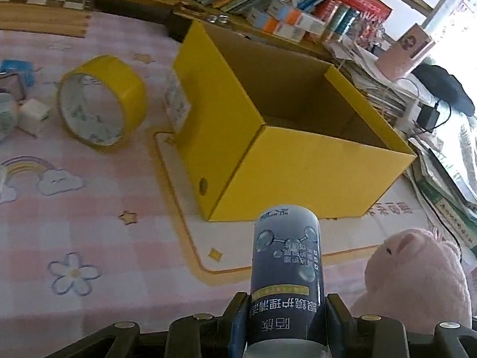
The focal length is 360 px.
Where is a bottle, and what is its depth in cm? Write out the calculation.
Pixel: (286, 316)
Endpoints: (251, 303), (324, 303)
Apparent span = 324 - 251 = 73 px
True span ~ 2.8 cm
Distance = focal length * true span / apparent span = 360 * 2.8 / 73 = 13.8 cm
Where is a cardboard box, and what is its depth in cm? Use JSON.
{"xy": [254, 131], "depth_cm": 27.4}
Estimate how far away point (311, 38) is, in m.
0.877
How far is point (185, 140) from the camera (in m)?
0.373
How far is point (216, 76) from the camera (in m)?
0.322
